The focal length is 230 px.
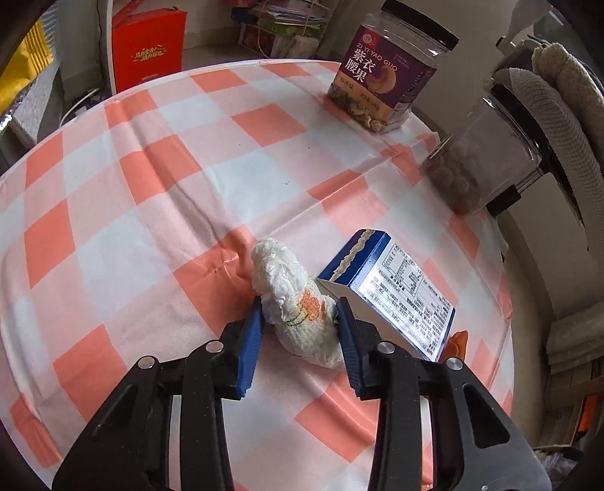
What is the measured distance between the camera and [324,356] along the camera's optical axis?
0.110m

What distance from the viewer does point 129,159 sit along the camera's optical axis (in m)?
0.141

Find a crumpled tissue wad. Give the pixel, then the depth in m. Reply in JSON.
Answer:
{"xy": [295, 302], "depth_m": 0.108}

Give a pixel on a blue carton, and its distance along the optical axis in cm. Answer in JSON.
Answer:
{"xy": [393, 295], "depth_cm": 14.2}

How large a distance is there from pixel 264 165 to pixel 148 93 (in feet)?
0.601

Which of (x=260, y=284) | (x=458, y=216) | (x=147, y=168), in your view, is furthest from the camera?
(x=458, y=216)

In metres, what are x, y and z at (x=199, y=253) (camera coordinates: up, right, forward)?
(-0.004, -0.062, 0.133)

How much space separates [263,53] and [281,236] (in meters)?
1.162

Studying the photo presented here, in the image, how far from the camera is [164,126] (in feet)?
0.542

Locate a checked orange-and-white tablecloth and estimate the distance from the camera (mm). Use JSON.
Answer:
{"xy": [159, 196], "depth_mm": 138}

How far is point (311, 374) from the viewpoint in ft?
0.401

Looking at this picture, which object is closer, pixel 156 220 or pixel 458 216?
pixel 156 220

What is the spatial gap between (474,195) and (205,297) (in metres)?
0.300

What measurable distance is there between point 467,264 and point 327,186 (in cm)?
17.5

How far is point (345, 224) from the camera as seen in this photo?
0.175 m

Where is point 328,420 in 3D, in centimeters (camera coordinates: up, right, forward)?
(-10.5, 1.6, 11.2)

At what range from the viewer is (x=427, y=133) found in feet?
1.022

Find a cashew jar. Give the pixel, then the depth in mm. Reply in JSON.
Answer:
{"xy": [381, 76], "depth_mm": 193}

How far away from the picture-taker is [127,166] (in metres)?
0.138

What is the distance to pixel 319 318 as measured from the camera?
112 millimetres

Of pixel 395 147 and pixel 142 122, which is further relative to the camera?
pixel 395 147
